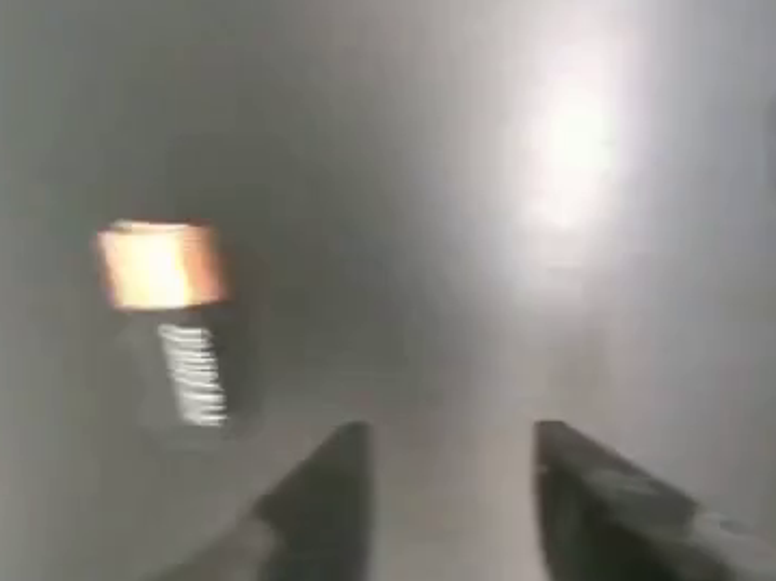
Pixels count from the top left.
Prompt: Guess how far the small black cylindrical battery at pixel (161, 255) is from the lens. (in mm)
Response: 164 millimetres

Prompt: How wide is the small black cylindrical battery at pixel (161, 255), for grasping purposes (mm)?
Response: 26 millimetres

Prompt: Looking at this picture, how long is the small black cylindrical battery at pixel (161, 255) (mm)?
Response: 53 millimetres

